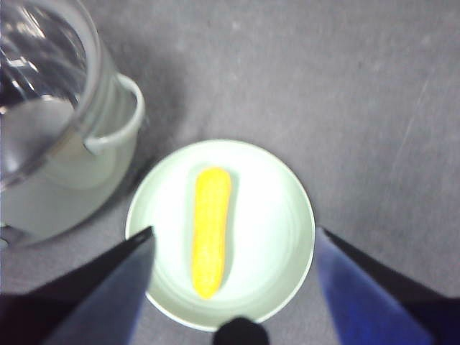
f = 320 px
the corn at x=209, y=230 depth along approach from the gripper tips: 16.8 centimetres
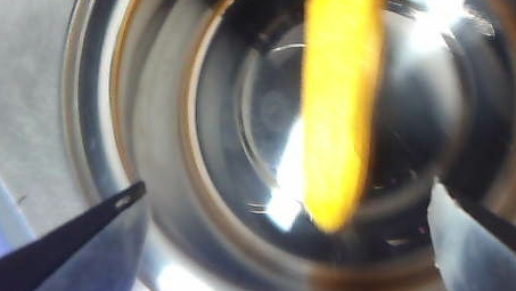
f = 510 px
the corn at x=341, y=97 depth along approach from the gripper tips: 11.1 centimetres
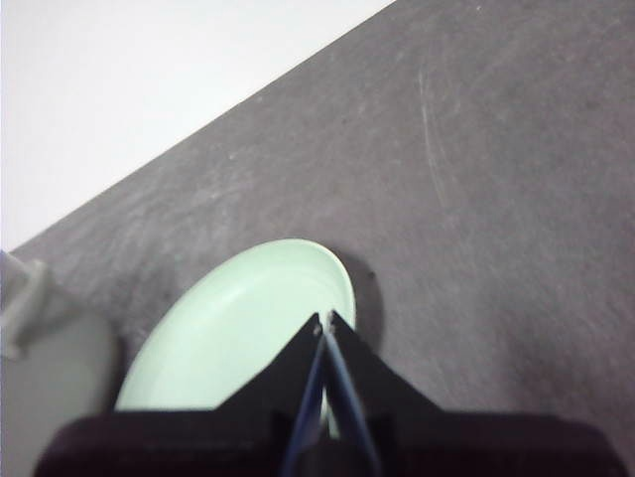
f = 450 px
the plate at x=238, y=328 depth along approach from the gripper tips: 18.5 centimetres
